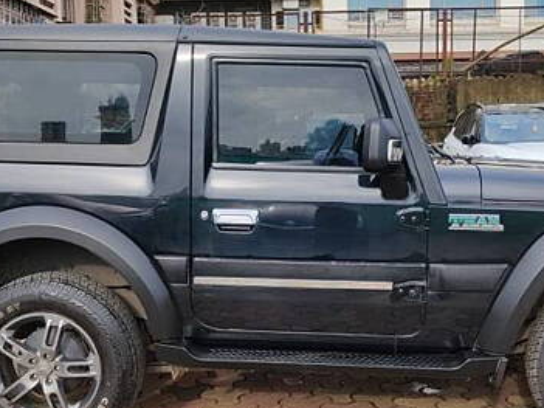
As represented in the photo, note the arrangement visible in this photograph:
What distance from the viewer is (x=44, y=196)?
11.8ft

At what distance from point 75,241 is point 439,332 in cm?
171

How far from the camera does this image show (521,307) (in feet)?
11.2

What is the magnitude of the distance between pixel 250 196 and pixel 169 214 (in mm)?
376

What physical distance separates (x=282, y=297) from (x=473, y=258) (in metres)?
0.88

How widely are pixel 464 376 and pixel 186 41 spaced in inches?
79.2

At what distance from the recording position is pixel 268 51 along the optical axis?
3.64 metres

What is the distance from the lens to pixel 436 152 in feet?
13.1

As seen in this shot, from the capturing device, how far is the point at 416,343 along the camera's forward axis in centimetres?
359

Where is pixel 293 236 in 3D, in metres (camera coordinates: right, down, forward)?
(0.10, 0.15, 3.51)

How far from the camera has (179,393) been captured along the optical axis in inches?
175

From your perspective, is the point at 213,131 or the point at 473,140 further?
the point at 473,140

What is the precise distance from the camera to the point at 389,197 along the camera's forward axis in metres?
3.49

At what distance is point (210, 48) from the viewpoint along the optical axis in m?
3.66

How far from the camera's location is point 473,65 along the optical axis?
16091 millimetres

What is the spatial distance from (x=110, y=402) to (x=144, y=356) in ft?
0.86

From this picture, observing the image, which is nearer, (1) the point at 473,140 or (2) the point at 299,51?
(2) the point at 299,51

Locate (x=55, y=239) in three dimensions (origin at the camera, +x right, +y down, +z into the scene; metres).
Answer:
(-0.99, 0.16, 3.61)

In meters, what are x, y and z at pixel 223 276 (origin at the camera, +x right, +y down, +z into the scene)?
(-0.22, 0.33, 3.56)

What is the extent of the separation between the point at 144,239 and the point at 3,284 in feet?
2.76
